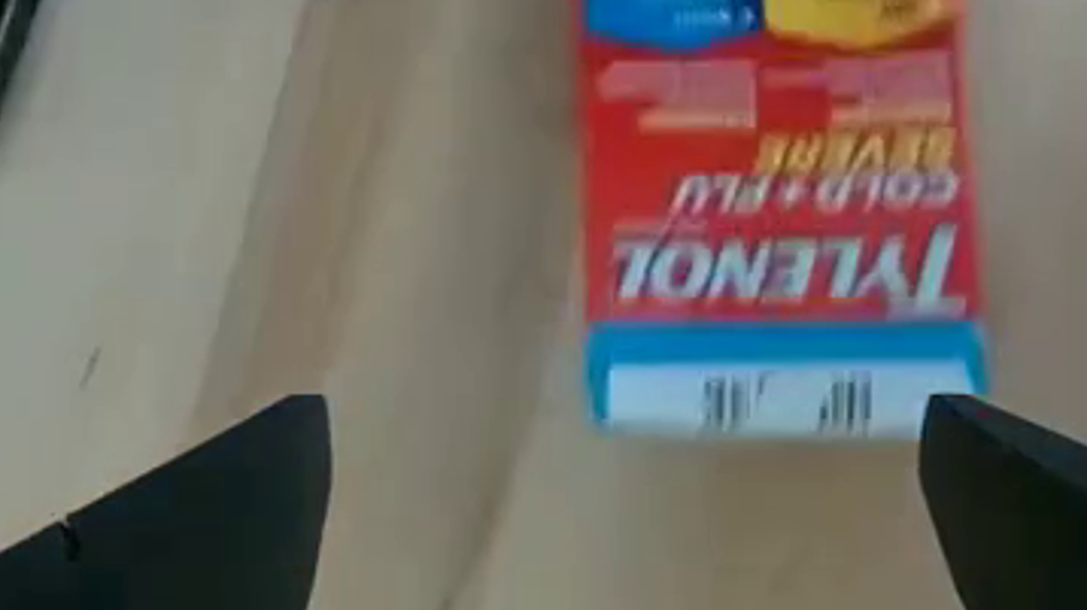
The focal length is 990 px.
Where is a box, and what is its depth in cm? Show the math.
Position in the image: (778, 116)
Endpoints: (581, 124), (966, 111)
Apparent size = sqrt((966 - 581)**2 + (124 - 111)**2) = 385 px
Physical size ~ 7.0 cm
Distance = focal length * physical size / apparent size = 990 * 7.0 / 385 = 18.0 cm
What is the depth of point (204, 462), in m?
0.086
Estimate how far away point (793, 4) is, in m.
0.186
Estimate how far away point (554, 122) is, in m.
0.215
